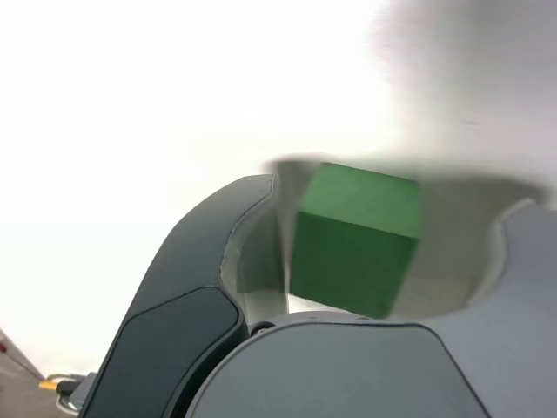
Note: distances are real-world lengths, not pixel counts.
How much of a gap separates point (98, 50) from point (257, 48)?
0.077 meters

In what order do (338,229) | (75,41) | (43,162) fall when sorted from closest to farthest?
1. (338,229)
2. (75,41)
3. (43,162)

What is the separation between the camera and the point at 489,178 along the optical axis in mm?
124

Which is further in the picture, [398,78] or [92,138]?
[92,138]

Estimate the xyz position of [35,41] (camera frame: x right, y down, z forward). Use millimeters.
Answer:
(-114, -80, 160)

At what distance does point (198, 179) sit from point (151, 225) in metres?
0.052

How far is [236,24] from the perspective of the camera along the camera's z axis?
0.412 ft

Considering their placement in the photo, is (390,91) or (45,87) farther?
(45,87)

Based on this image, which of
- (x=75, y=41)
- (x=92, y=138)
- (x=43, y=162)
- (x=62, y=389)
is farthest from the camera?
(x=62, y=389)

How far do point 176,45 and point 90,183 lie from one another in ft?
0.345

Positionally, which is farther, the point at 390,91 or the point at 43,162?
the point at 43,162

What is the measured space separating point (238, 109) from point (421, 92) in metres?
0.071

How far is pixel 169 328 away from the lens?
0.067 meters

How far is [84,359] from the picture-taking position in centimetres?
33.8

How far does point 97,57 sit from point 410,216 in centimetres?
15.0

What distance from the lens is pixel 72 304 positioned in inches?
11.27

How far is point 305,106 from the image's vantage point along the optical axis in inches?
5.25

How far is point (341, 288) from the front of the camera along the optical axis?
0.397 ft

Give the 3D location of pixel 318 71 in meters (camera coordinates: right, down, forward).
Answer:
(0.016, -0.051, 0.125)

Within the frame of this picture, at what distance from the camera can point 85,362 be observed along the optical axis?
13.44 inches

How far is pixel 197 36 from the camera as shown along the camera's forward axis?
0.133m

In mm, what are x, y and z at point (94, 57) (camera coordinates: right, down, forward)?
(-83, -69, 154)

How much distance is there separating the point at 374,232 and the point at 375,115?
0.154ft
